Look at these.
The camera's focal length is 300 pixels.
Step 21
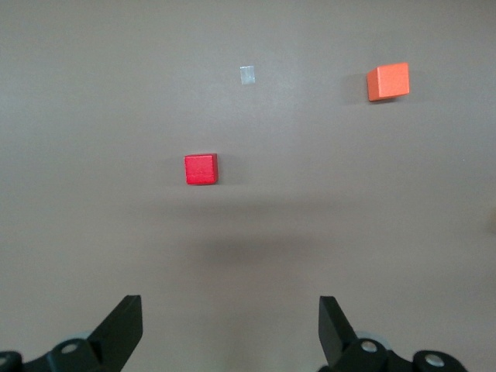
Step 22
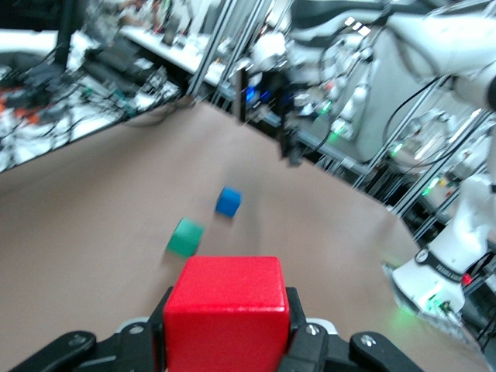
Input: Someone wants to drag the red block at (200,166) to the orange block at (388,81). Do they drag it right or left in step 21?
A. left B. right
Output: B
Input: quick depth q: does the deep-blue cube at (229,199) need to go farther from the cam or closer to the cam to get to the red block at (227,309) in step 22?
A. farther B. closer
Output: B
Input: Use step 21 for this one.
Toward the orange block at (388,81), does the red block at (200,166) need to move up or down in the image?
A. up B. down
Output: A
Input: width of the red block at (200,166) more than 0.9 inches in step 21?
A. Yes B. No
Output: A
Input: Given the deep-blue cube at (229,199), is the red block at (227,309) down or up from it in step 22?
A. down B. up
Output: A
